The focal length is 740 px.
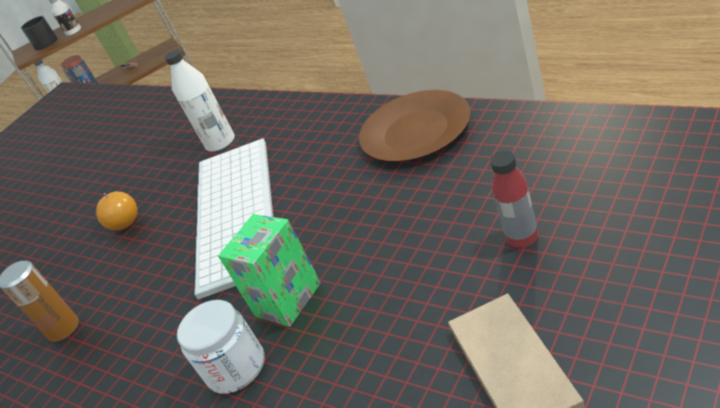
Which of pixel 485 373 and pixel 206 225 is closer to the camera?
pixel 485 373

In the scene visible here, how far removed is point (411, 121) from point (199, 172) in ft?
1.31

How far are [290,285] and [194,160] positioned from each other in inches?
20.39

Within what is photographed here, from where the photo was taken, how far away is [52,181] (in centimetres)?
154.7

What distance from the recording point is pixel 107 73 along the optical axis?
274.6 cm

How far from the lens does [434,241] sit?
1.04 m

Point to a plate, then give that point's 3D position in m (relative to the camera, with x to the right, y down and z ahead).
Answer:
(414,125), at (0.094, -0.134, 1.268)

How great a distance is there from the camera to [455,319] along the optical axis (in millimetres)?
901

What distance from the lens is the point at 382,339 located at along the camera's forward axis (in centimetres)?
94.1

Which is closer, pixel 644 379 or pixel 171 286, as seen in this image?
pixel 644 379

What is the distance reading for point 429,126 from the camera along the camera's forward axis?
1.25 m

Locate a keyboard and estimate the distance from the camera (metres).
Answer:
(227, 208), 1.237 metres

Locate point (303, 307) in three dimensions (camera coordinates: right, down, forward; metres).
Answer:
(-0.078, 0.143, 1.029)

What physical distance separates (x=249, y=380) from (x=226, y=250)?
0.556 ft

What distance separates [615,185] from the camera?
101.3 cm

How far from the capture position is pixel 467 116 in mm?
1214

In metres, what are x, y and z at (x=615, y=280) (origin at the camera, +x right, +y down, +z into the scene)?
(0.307, 0.093, 0.893)

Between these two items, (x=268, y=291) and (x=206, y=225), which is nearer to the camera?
(x=268, y=291)

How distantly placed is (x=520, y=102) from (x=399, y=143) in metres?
0.21

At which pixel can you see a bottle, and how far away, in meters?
[199, 104], 1.362 meters
